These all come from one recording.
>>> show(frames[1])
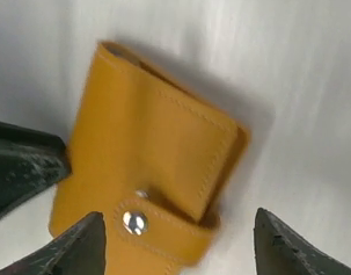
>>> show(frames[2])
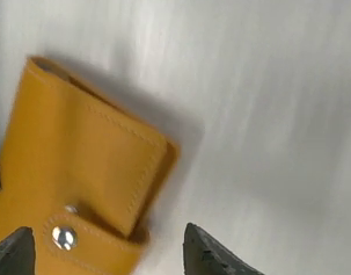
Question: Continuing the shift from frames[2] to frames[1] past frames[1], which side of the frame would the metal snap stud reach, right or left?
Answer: right

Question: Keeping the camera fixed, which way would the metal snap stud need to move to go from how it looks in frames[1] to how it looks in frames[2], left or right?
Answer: left

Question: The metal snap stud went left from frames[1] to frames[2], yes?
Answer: yes

